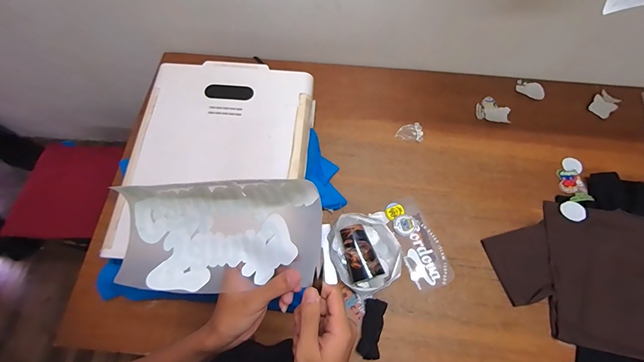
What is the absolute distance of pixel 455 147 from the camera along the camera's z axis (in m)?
0.933

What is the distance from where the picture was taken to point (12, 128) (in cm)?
167.8

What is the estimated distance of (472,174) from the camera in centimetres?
90.2

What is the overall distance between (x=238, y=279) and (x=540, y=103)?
3.545ft

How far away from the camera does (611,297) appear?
779mm

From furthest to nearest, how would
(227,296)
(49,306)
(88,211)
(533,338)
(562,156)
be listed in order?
1. (49,306)
2. (88,211)
3. (562,156)
4. (533,338)
5. (227,296)

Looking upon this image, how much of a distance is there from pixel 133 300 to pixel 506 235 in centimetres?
96.5

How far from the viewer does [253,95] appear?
789 mm

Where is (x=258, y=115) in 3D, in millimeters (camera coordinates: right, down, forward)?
(-156, -159, 766)

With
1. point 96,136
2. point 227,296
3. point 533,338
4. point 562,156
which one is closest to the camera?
point 227,296

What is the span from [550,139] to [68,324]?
1394 millimetres

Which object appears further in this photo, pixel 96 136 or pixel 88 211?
pixel 96 136

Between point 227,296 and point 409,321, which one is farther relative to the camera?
point 409,321

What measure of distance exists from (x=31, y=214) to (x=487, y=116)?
1620 millimetres

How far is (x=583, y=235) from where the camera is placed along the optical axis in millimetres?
826

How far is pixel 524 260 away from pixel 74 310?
3.679 ft

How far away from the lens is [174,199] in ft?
1.197

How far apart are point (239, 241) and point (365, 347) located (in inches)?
19.93

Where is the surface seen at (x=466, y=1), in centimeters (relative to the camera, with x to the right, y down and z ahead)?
(39.5, -49.1, 85.9)

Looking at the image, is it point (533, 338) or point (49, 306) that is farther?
point (49, 306)

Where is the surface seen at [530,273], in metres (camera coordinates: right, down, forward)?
(0.524, 0.234, 0.790)

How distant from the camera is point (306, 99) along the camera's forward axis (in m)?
0.797

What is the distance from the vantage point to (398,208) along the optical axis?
866 millimetres
